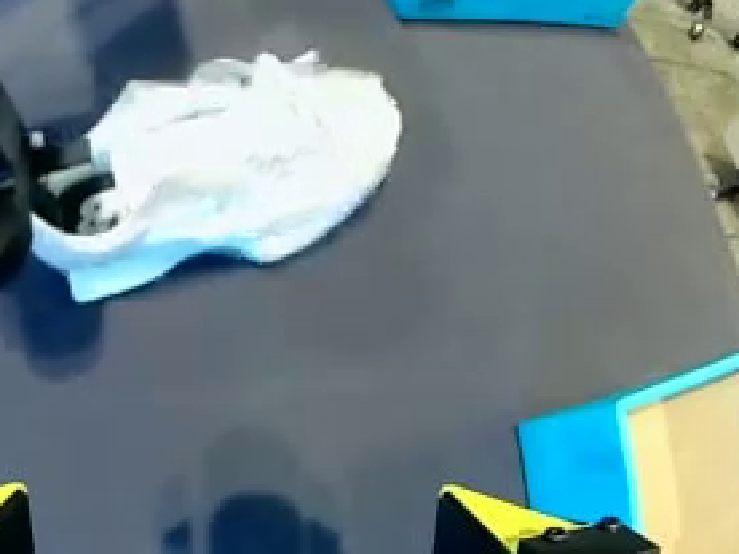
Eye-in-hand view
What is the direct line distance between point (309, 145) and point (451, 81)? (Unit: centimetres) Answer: My estimate is 21.8 centimetres.
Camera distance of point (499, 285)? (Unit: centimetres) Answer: I'd say 47.8 centimetres.
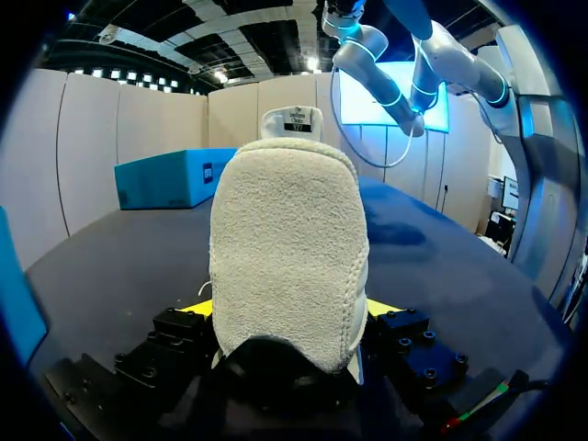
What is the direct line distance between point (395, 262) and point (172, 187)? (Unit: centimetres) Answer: My estimate is 47.8 centimetres.
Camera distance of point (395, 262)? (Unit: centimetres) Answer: I'd say 21.6 centimetres.
